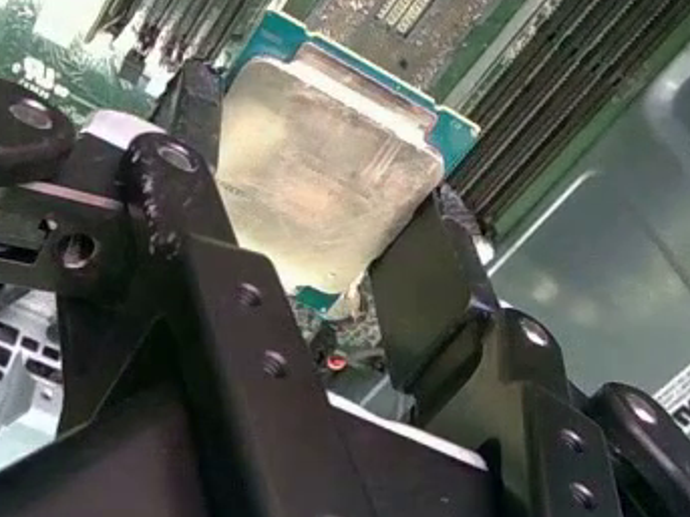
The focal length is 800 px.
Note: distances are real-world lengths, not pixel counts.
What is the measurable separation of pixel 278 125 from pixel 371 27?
0.447ft

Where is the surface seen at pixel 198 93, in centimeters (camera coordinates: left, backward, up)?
(2.5, -13.3, 2.8)

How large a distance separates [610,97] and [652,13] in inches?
1.21

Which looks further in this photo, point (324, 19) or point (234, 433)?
point (324, 19)

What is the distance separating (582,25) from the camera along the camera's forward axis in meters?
0.272

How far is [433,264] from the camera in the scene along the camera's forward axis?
14.2 cm

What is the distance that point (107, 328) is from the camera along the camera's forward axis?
0.101 meters

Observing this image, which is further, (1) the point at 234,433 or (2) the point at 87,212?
(2) the point at 87,212

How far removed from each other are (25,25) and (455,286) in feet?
0.628

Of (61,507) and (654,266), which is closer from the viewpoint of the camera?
(61,507)

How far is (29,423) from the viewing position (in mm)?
249

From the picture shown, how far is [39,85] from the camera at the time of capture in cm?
26.7

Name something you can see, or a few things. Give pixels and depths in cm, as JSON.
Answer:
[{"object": "cpu", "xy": [334, 149], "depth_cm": 14.2}]

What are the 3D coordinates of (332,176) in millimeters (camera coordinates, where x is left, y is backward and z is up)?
(2, -145, 15)

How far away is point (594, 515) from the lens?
0.286 feet

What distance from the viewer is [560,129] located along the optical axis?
29.3 centimetres

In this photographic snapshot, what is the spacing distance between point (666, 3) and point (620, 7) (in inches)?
0.61

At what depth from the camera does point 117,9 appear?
241 mm
